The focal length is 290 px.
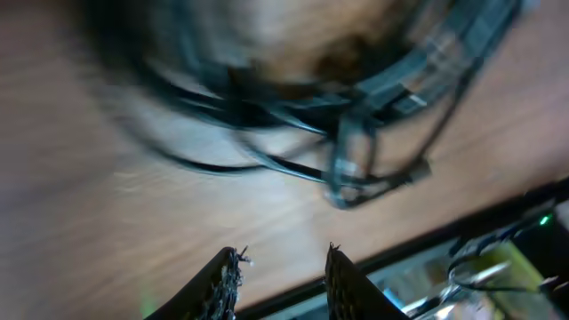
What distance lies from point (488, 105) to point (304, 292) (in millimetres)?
284

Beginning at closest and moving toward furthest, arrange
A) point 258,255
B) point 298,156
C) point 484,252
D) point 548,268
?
1. point 298,156
2. point 258,255
3. point 548,268
4. point 484,252

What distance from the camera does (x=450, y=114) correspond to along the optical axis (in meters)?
0.17

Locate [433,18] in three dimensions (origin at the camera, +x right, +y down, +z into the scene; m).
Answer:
(0.058, -0.056, 0.113)

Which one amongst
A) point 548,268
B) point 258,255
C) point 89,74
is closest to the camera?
point 89,74

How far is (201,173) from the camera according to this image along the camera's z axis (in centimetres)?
13.9

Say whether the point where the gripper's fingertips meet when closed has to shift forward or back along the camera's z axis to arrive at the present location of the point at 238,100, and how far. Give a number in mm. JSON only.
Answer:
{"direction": "forward", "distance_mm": 17}

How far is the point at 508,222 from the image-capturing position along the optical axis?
355 mm

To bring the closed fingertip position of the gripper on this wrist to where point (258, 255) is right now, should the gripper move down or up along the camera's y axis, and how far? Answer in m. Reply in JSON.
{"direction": "down", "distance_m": 0.046}

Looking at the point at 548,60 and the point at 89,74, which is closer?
the point at 89,74

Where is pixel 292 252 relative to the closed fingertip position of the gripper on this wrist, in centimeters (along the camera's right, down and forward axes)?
(0.7, 4.9, 16.5)

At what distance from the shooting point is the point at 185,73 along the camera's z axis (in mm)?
97

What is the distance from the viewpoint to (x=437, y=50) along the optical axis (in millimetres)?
127

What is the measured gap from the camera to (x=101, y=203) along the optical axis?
13.2cm

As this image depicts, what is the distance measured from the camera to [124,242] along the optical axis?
0.16 meters

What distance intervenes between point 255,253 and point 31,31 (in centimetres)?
20.0

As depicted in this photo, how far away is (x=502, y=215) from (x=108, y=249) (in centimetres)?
42.9

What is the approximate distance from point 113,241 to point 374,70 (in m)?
0.16

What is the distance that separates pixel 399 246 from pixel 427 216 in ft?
0.24

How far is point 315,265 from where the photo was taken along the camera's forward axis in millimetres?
313

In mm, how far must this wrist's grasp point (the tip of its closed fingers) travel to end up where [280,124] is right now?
60

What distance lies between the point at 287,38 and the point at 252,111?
3.2 cm

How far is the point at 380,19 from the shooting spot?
0.346 feet

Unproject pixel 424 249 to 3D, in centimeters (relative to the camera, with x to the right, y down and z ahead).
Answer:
(17.5, 11.2, 36.1)

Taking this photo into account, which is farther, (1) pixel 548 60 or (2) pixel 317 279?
(2) pixel 317 279

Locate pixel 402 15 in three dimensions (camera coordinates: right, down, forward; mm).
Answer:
(44, -54, 107)

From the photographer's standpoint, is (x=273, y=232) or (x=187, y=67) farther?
(x=273, y=232)
